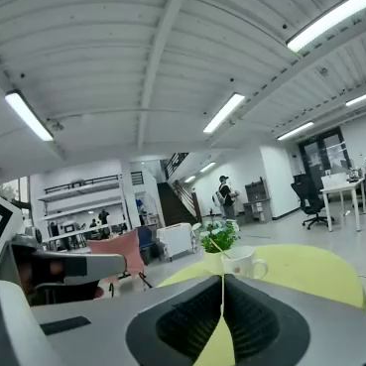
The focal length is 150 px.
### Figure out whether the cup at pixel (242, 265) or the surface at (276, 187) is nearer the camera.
cup at pixel (242, 265)

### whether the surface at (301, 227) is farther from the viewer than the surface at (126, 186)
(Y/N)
N

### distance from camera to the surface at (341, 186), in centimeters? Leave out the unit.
159

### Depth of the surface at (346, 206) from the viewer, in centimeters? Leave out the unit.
253

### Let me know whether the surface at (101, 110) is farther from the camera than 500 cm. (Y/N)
N

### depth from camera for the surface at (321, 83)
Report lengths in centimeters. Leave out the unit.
223

